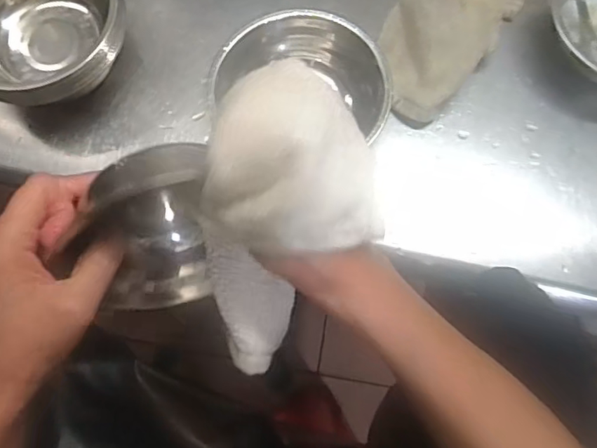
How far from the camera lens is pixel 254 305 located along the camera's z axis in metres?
0.338

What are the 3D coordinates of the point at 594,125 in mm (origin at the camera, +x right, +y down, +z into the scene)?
(269, -90, 491)

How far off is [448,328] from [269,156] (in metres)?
0.154

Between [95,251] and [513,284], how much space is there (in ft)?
1.066

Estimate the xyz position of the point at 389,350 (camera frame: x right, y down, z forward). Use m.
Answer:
(0.049, 0.068, 0.290)

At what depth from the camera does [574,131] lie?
48.6cm

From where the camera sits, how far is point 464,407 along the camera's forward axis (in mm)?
299

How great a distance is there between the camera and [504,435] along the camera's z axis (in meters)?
0.301

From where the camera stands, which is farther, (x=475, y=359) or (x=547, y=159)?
(x=547, y=159)

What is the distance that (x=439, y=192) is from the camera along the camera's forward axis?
469mm

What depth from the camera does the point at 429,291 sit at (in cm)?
44.8

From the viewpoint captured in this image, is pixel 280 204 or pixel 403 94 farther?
pixel 403 94

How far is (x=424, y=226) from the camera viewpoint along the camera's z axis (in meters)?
0.462

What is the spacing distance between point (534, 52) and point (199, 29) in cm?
32.3

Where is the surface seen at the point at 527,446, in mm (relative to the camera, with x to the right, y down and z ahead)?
(126, 123, 301)

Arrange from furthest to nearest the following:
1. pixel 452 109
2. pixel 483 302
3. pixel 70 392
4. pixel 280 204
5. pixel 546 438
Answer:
pixel 70 392, pixel 452 109, pixel 483 302, pixel 546 438, pixel 280 204

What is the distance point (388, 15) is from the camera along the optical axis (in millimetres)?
497

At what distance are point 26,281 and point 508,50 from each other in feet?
1.503

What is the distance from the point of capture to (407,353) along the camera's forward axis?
0.959 ft

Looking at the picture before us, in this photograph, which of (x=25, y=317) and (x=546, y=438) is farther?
(x=546, y=438)

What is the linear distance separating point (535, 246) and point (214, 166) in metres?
0.327

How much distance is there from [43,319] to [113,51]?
0.902ft

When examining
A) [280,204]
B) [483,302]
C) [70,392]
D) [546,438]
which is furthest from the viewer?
[70,392]
